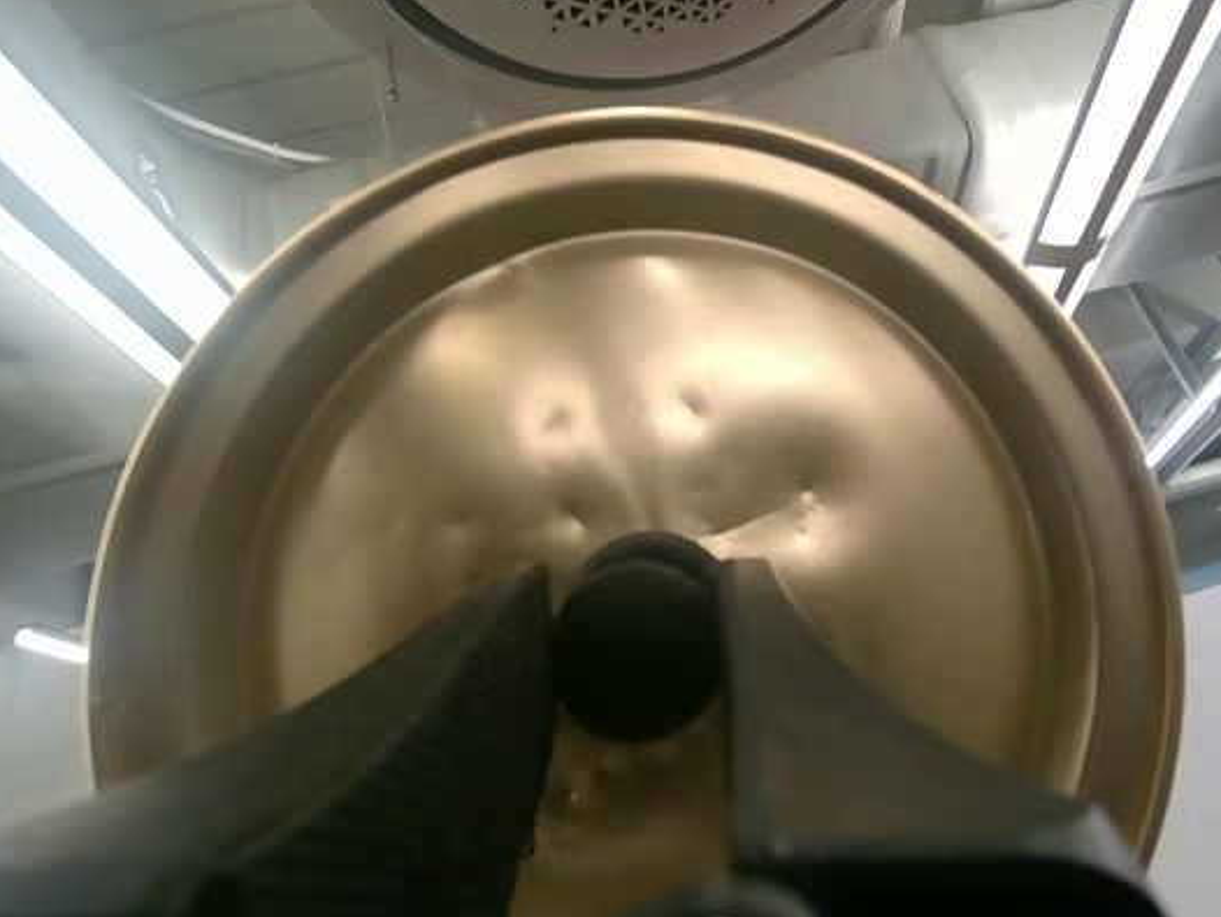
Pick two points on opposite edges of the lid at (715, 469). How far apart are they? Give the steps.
Real span ~ 15.8 cm
Endpoints: (146, 431), (1158, 499)
Span in the image = sqrt((1158 - 146)**2 + (499 - 431)**2) = 1014 px
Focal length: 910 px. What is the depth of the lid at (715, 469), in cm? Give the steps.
Distance = focal length * real span / span in the image = 910 * 15.8 / 1014 = 14.2 cm
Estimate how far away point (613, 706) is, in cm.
12.4
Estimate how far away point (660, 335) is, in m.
0.15
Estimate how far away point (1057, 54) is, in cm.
187.1
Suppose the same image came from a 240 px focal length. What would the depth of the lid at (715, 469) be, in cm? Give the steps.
Distance = focal length * real span / span in the image = 240 * 15.8 / 1014 = 3.7 cm
